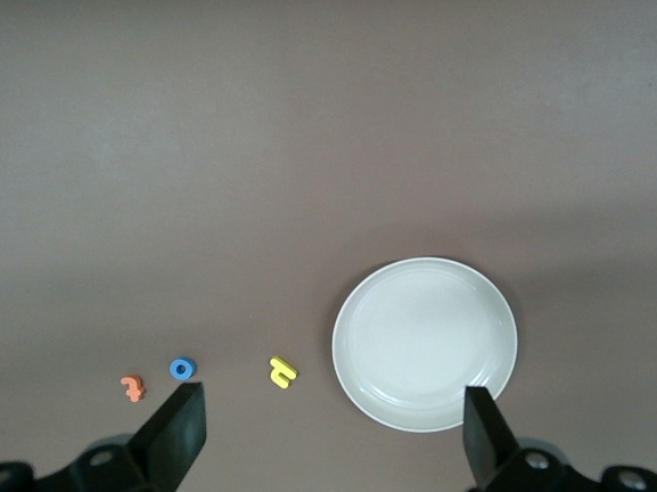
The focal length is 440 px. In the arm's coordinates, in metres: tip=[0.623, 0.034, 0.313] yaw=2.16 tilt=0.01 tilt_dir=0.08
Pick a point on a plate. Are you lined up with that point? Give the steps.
Plate: at (426, 329)
Going straight down, the gripper lands at: (356, 253)
Error right in the image: about 0.076 m
Error up in the image: about -0.087 m
Image right, in the arm's axes = (cos(yaw), sin(yaw)) = (cos(2.16), sin(2.16)) = (-0.556, 0.831)
Image up, in the arm's axes = (-sin(yaw), cos(yaw)) = (-0.831, -0.556)
Move = error right * image right + error up * image up = 0.076 * (-0.556, 0.831) + (-0.087) * (-0.831, -0.556) = (0.030, 0.112) m
New position = tip + move = (0.623, 0.034) + (0.030, 0.112) = (0.653, 0.146) m
Distance to move = sqrt(0.030^2 + 0.112^2) = 0.116 m
Lined up (within 0.02 m)? 0.116 >= 0.02, so no
